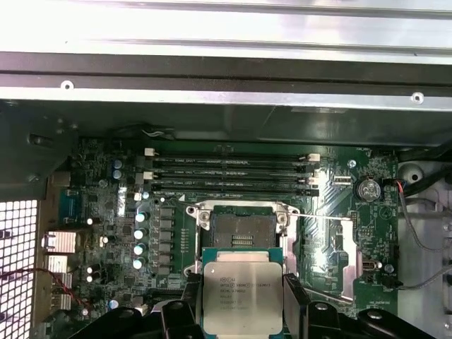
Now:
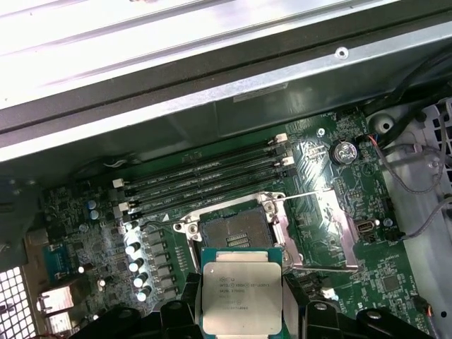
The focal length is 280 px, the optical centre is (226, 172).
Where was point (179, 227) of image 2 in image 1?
[191, 211]
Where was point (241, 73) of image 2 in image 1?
[319, 88]
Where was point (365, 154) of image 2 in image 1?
[387, 197]
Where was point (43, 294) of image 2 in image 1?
[50, 233]
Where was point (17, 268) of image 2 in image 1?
[35, 201]
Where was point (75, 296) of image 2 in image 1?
[77, 245]
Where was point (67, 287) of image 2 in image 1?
[73, 234]
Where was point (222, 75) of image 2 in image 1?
[302, 84]
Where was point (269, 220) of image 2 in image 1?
[277, 231]
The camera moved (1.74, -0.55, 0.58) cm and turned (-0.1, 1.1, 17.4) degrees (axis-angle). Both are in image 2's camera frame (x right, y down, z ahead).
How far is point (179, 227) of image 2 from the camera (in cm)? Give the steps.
Match in image 1: (191, 211)
Lens distortion: small
Corrected for the turn = (191, 211) rotated by (0.1, -1.1, -17.4) degrees = (199, 220)
Shift in x = 199 - 179 = 20 px
Pixels from centre = 199 - 226 = -27 px
Depth = (focal length * move right - pixels from centre * move ahead) / shift = (280 * 1.74 - (-27) * 0.58) / 20 = (487.2 - (-15.66)) / 20 = 502.86 / 20 = 25.1 cm
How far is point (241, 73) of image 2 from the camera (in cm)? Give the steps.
Match in image 1: (319, 88)
Lens distortion: small
Corrected for the turn = (319, 88) rotated by (0.1, -1.1, -17.4) degrees = (284, 65)
Shift in x = 284 - 241 = 43 px
Pixels from centre = 284 - 226 = 58 px
Depth = (focal length * move right - pixels from centre * move ahead) / shift = (280 * 1.74 - 58 * 0.58) / 43 = (487.2 - 33.64) / 43 = 453.56 / 43 = 10.5 cm
